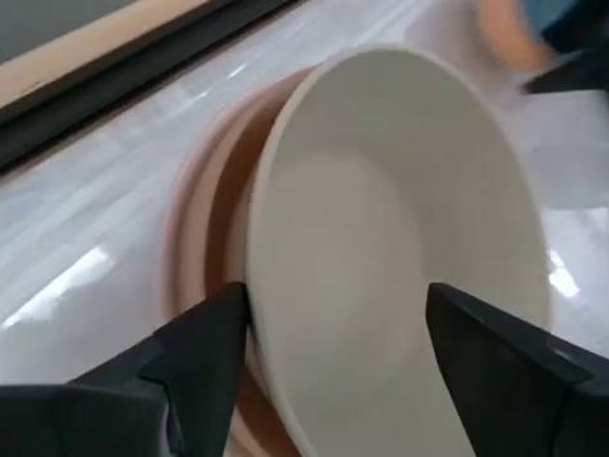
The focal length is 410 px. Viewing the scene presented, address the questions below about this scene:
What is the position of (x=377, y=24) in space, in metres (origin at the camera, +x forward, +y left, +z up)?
(0.295, -0.052, 0.146)

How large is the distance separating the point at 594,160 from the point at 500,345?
0.426 metres

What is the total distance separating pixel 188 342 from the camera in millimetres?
71

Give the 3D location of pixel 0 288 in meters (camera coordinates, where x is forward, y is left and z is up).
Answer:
(0.169, 0.128, -0.025)

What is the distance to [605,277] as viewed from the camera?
0.385 meters

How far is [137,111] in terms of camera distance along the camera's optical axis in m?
0.207

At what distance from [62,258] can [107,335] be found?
0.040 m

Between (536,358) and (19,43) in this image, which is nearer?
(536,358)

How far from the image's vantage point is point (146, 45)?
0.201 m

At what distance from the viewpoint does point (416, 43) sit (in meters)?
0.312

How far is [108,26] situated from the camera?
191 mm

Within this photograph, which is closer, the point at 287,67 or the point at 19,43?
the point at 19,43

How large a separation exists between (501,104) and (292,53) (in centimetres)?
19.8

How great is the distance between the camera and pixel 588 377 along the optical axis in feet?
0.195

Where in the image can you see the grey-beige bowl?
(399, 216)

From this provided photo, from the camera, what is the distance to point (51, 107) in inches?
7.00

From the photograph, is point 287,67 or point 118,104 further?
point 287,67

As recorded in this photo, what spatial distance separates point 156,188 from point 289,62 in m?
0.116
